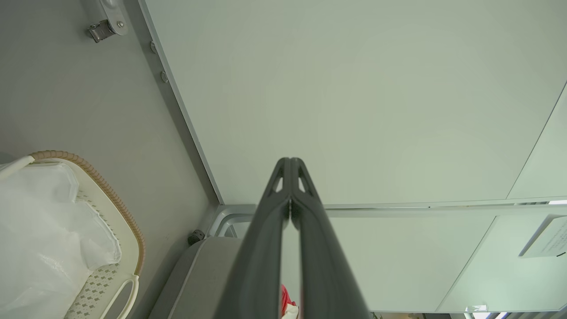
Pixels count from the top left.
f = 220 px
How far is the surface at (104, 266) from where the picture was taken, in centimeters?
43.1cm
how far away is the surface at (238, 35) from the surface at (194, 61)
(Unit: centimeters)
15.7cm
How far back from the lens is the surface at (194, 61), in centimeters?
64.3cm
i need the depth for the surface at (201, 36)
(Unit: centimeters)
60.8cm
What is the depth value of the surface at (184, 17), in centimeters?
58.5cm
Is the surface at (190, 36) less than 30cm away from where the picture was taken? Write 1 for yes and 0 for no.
0
